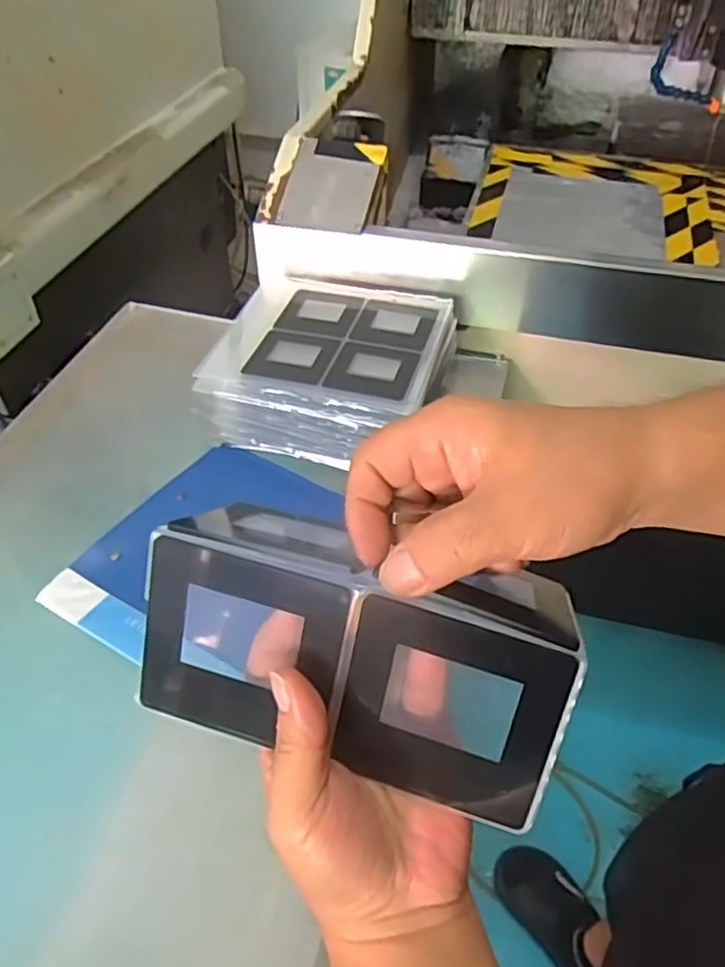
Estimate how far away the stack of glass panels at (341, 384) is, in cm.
77.6
